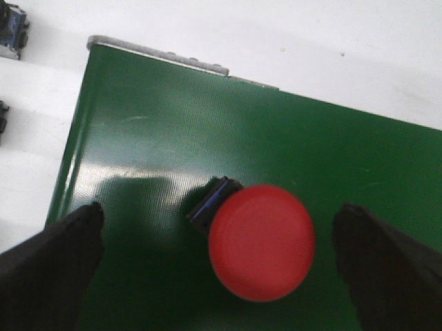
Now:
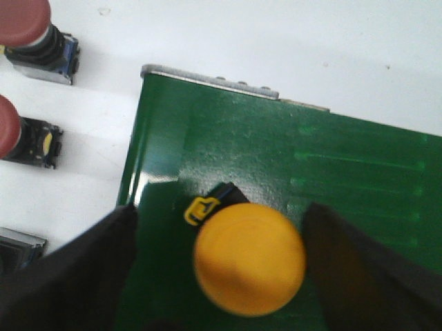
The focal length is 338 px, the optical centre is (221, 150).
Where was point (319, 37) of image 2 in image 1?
[277, 22]
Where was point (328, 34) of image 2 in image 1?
[285, 20]
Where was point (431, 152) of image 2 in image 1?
[375, 133]
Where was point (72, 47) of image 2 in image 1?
[20, 20]
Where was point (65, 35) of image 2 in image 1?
[11, 6]
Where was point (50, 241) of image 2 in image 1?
out of view
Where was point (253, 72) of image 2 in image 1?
[210, 54]
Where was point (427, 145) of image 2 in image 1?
[371, 126]
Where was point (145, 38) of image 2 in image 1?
[98, 14]
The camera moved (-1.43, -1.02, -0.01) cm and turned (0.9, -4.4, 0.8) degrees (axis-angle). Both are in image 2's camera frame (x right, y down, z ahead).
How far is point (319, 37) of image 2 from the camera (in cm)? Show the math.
Same point in image 1: (277, 22)
Lens distortion: small
With the camera's turn undone = (277, 22) rotated by (-0.9, 4.4, -0.8) degrees = (302, 25)
Disparity in x = 302 − 319 = -17 px
Pixels from centre = 302 − 221 = 81 px
Depth = (focal length × move right − pixels from centre × move ahead) ÷ disparity = (338 × (-1.43) − 81 × (-0.01)) ÷ (-17) = (-483.34 − (-0.81)) ÷ (-17) = -482.53 ÷ (-17) = 28.4 cm
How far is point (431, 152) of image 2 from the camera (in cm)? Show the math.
Same point in image 1: (375, 133)
Lens distortion: small
With the camera's turn undone = (375, 133) rotated by (-0.9, 4.4, -0.8) degrees = (407, 135)
Disparity in x = 407 − 431 = -24 px
Pixels from centre = 407 − 221 = 186 px
Depth = (focal length × move right − pixels from centre × move ahead) ÷ disparity = (338 × (-1.43) − 186 × (-0.01)) ÷ (-24) = (-483.34 − (-1.86)) ÷ (-24) = -481.48 ÷ (-24) = 20.1 cm
